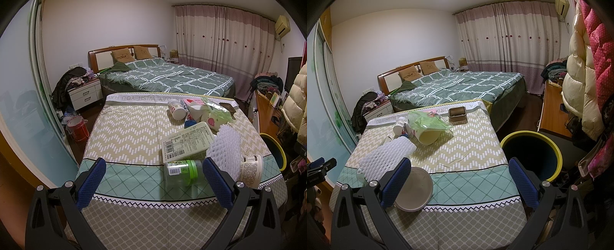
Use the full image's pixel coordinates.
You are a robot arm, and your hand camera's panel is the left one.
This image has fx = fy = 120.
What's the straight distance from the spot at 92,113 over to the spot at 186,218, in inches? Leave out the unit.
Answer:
77.7
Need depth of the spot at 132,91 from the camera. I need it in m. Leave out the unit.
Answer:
1.329
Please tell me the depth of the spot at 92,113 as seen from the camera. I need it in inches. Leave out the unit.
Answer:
70.0
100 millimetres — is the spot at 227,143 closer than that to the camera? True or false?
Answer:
false
